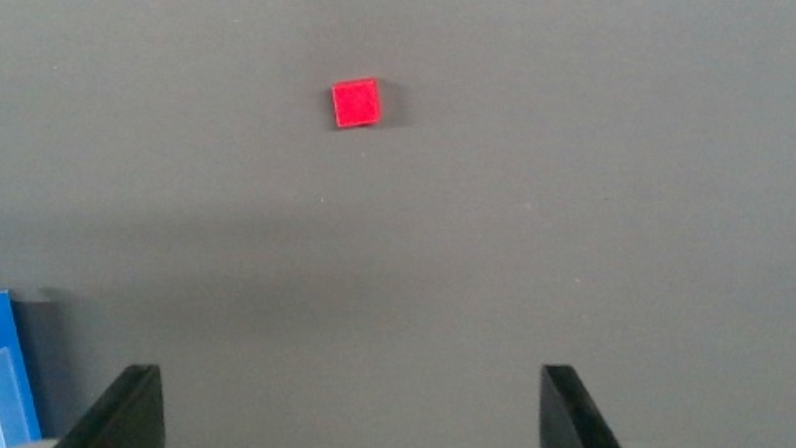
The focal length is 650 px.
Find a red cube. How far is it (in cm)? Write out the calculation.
Pixel: (355, 97)
Edges: (333, 106), (378, 100)
Apparent span = √((378 - 333)² + (106 - 100)²) = 45 px
Real span ≈ 4.0 cm
Depth = focal length × real span / apparent span = 650 × 4.0 / 45 = 57.8 cm
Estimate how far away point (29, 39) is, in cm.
58.9
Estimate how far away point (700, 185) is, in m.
0.577
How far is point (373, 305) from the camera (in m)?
0.617
